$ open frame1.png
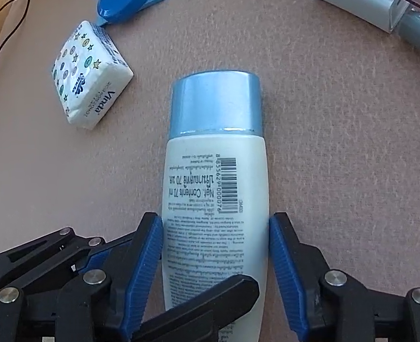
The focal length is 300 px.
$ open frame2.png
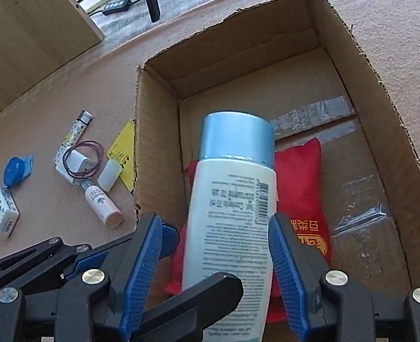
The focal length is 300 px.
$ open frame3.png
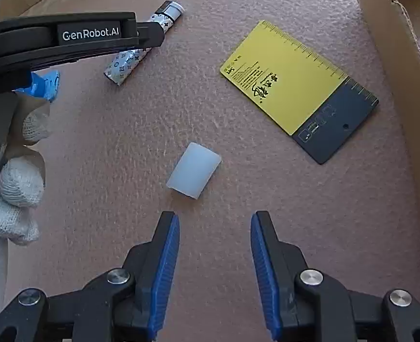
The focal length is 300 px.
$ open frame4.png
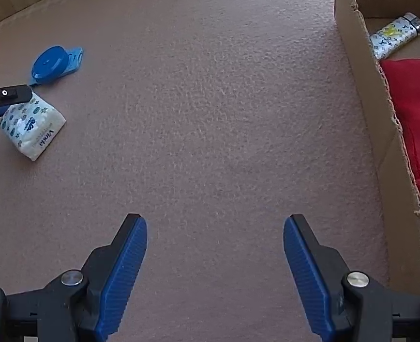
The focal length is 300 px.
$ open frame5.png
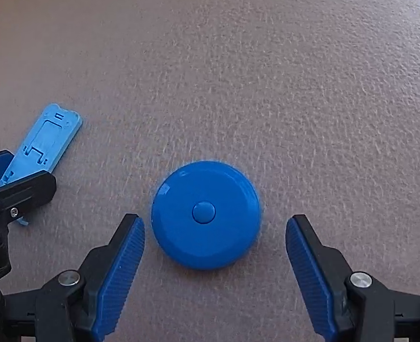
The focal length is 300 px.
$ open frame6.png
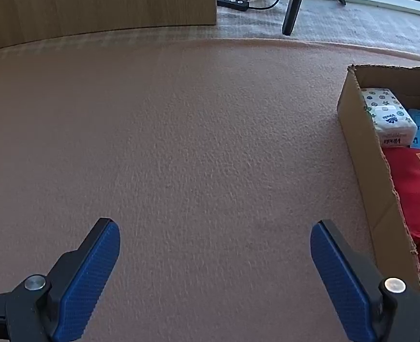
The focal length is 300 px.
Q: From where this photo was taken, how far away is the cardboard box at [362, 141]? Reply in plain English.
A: Around 24.6 centimetres.
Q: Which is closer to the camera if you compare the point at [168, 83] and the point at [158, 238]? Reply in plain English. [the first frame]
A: It's the point at [158, 238].
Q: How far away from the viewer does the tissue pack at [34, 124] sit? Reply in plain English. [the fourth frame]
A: Maybe 25.1 centimetres.
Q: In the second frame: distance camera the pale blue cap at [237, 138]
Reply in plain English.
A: Maybe 15.6 centimetres.
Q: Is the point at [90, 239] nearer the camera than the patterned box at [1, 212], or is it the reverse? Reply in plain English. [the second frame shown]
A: The point at [90, 239] is nearer the lens.
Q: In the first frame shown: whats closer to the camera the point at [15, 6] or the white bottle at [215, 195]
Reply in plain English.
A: The white bottle at [215, 195] is the nearer one.
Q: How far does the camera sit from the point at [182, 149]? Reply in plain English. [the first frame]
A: About 12.3 centimetres from the camera.
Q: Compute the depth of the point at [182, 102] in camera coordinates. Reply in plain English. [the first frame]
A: 12.7 centimetres.
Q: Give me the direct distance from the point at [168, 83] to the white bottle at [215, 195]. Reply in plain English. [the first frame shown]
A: Estimated: 9.0 centimetres.
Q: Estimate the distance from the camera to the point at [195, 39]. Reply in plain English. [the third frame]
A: 20.4 centimetres or so.
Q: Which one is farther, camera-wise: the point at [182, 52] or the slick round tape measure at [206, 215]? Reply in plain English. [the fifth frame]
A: The point at [182, 52], I'd say.
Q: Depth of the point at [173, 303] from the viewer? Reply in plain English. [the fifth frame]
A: It's about 13.1 centimetres away.
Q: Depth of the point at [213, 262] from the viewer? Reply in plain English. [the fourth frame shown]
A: I'd say 18.9 centimetres.
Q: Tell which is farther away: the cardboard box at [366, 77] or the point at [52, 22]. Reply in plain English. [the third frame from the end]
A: My answer is the point at [52, 22].
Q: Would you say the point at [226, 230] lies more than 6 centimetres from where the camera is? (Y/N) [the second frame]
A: Y
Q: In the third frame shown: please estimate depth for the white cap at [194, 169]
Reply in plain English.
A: It's roughly 16.8 centimetres from the lens.
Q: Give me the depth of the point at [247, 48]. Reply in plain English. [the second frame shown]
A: Roughly 24.6 centimetres.
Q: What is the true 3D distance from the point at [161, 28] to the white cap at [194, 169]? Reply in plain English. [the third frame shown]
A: Roughly 10.9 centimetres in a straight line.
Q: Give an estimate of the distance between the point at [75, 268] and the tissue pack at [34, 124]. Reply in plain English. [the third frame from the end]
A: That's roughly 14.1 centimetres.
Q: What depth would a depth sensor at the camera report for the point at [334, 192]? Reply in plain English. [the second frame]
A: Close to 20.0 centimetres.
